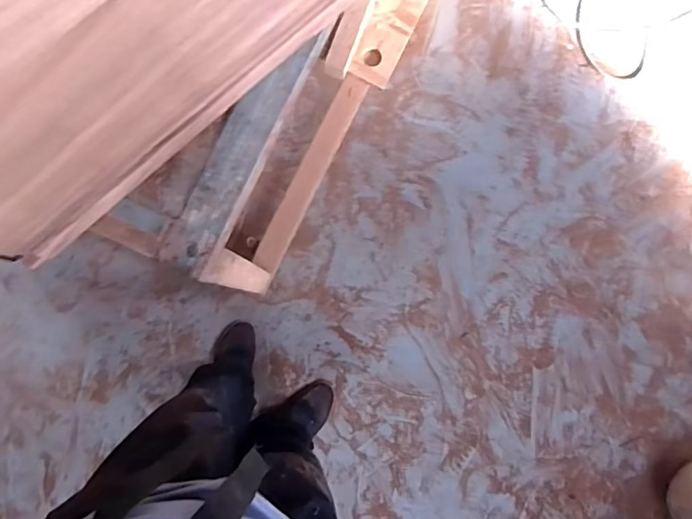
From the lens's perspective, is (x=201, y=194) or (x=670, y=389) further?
(x=670, y=389)

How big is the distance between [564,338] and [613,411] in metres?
0.24

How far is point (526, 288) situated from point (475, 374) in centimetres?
27.0

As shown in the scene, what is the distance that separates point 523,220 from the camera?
1.34 m

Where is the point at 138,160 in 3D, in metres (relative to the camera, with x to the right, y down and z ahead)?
(-0.222, -0.104, 0.548)

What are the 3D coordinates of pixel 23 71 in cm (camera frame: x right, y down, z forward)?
(-22.3, -12.8, 36.3)

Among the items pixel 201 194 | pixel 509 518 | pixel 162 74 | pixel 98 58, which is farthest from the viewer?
pixel 509 518

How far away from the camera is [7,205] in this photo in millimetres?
459

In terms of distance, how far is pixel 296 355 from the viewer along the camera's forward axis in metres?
1.26

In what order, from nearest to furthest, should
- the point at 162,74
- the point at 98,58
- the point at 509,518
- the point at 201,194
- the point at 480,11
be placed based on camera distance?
the point at 98,58
the point at 162,74
the point at 201,194
the point at 509,518
the point at 480,11

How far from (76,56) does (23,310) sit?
1094mm

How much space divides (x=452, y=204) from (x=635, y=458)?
0.86 meters

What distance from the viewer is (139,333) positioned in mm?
1272

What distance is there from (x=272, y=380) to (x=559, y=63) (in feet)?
3.77

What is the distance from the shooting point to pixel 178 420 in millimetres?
674

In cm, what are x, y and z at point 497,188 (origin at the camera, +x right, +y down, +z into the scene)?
(41.5, -18.8, 133.8)

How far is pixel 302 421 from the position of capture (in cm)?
120.4

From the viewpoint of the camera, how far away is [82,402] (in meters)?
1.23

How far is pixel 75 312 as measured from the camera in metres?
1.27

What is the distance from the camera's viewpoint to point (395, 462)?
1.25m

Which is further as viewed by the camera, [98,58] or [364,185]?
[364,185]

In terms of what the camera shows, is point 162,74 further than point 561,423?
No

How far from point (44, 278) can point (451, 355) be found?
1.06 m
